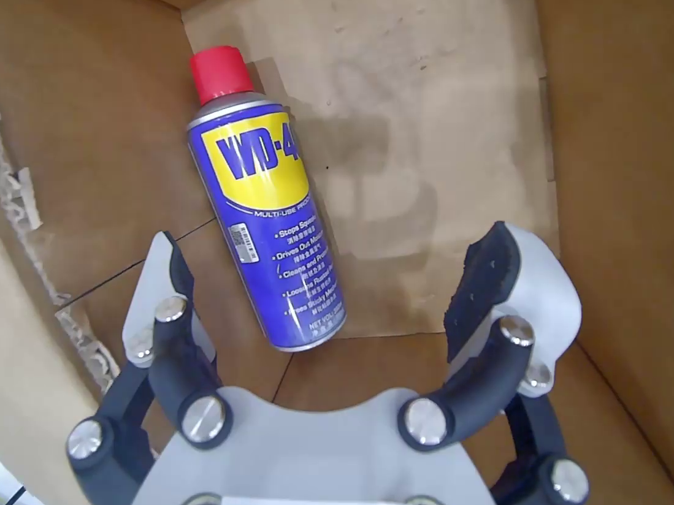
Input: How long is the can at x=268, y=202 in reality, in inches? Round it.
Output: 8 in.
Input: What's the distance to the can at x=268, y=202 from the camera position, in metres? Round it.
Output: 0.17 m.
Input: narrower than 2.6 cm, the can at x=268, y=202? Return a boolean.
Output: False
